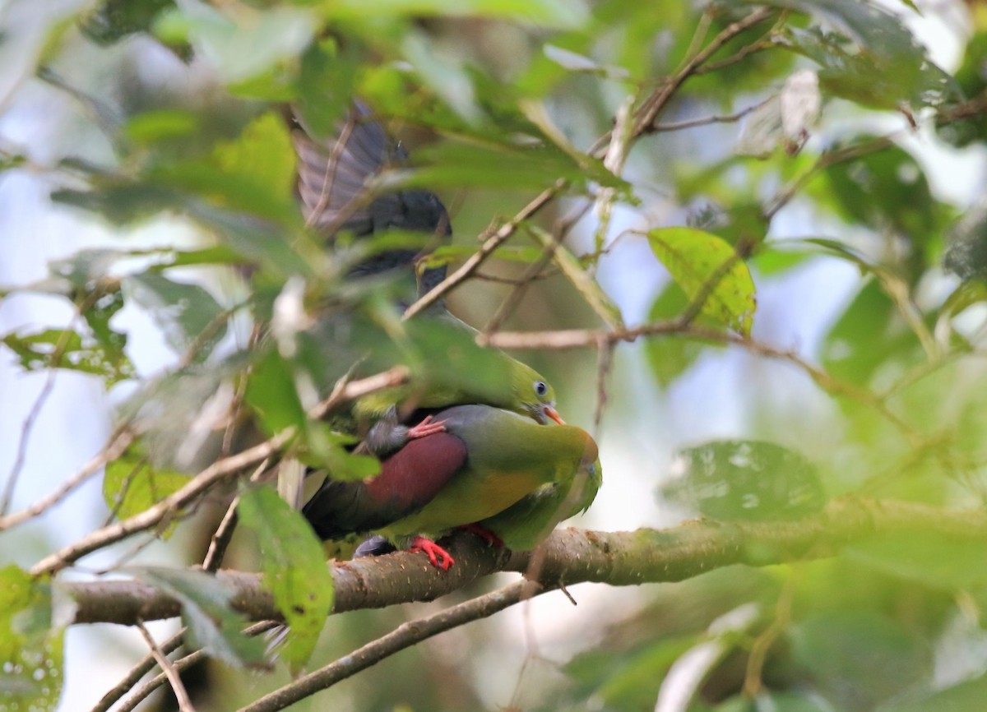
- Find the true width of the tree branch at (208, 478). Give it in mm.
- 9 millimetres
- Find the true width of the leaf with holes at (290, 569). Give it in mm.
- 34 millimetres
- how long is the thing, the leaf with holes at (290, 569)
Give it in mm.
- 94 millimetres
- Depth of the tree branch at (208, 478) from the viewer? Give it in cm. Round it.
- 80 centimetres
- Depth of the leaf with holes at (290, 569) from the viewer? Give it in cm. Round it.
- 84 centimetres
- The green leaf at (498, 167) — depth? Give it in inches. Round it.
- 29 inches
